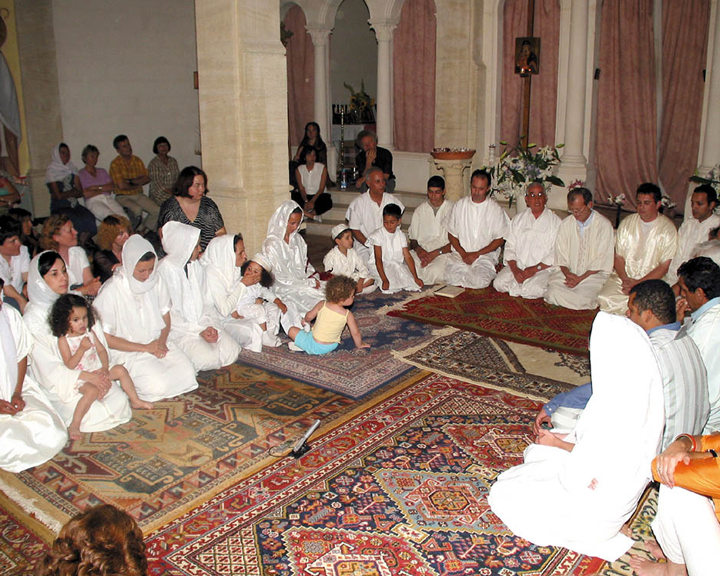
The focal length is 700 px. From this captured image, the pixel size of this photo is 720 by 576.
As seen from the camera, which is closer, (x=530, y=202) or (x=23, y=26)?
(x=530, y=202)

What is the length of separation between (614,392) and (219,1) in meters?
6.06

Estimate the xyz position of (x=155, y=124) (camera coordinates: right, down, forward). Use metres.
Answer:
(-3.39, -2.71, 11.67)

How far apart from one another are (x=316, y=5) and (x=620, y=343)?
10804 mm

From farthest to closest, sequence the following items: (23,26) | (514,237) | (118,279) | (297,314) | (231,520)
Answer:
1. (23,26)
2. (514,237)
3. (297,314)
4. (118,279)
5. (231,520)

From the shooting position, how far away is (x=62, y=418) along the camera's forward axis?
15.4ft

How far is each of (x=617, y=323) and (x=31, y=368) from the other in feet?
12.5

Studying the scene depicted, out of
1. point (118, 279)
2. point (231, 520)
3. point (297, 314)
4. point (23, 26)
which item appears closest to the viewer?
point (231, 520)

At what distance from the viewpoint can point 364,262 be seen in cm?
821

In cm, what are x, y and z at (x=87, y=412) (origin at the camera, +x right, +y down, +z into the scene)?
(-183, 84, 472)

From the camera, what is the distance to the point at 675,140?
1044 centimetres

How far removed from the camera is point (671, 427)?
3608 millimetres

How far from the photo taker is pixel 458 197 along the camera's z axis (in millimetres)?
9509

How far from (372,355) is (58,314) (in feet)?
8.36

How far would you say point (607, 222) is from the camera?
24.5 ft

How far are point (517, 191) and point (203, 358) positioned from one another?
509cm

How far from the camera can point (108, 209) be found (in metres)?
9.43

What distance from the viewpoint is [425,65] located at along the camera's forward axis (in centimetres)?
1201

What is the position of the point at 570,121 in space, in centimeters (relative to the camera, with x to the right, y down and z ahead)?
(301, -238, 1011)

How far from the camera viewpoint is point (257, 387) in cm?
542

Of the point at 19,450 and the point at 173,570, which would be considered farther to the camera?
the point at 19,450

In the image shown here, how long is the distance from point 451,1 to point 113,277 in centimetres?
747

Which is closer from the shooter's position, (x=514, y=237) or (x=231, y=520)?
(x=231, y=520)
